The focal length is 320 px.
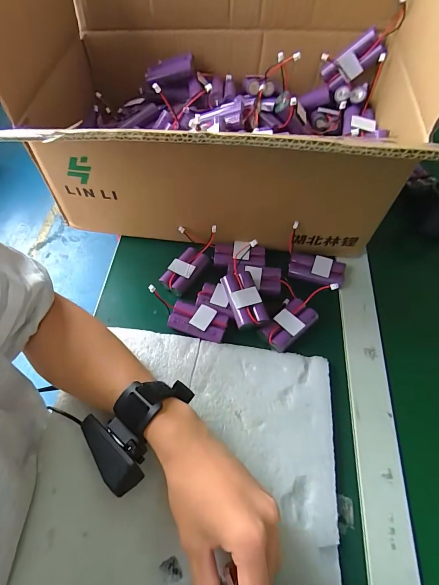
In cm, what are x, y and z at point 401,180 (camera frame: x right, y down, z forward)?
(17.4, -10.8, 35.5)

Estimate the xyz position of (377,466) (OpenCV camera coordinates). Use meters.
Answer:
(0.145, 0.168, 0.315)

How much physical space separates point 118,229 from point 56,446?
0.932 ft

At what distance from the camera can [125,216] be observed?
0.41m

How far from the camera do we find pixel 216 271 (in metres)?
0.42

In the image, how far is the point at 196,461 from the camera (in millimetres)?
229

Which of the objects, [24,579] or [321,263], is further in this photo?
[321,263]

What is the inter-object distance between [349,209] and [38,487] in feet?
1.39

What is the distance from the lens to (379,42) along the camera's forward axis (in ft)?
1.43

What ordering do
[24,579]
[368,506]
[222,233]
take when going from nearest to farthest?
1. [24,579]
2. [368,506]
3. [222,233]

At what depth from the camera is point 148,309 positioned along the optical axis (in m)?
0.39

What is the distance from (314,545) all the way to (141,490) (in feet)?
0.50

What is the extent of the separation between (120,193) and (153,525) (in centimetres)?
35.1

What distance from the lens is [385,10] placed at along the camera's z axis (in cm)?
41.8

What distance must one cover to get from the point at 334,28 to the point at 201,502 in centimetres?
54.6

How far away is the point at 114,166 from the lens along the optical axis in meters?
0.35

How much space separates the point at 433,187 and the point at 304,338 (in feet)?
0.94

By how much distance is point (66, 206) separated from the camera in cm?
40.8

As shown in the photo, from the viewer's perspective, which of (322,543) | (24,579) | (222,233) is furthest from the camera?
(222,233)

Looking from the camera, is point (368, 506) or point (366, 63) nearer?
point (368, 506)

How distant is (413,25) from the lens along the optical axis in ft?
1.42

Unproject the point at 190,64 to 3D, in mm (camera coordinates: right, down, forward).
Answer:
(-46, -302, 447)

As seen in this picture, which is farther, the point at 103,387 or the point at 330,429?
the point at 330,429
